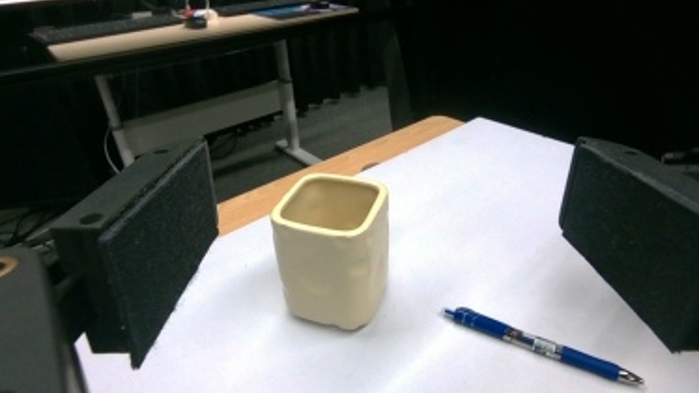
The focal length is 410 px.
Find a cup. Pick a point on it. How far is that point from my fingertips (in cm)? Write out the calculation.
Where the fingertips would meet: at (378, 157), depth ≈ 10.8 cm
Cup: at (331, 249), depth ≈ 29.9 cm
Forward = object depth − fingertip depth = 29.9 − 10.8 = 19.1 cm
Right of the fingertips ≈ -2.6 cm
Down from the fingertips ≈ 6.0 cm
Distance = √(forward² + right² + down²) = √(19.1² + (-2.6)² + 6.0²) = 20.2 cm
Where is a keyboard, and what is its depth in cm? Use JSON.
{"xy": [101, 30], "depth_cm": 124.9}
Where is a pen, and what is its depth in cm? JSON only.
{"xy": [535, 343], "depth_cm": 32.0}
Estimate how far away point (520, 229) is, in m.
0.458
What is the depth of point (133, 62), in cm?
101.3
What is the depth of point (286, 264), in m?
0.325
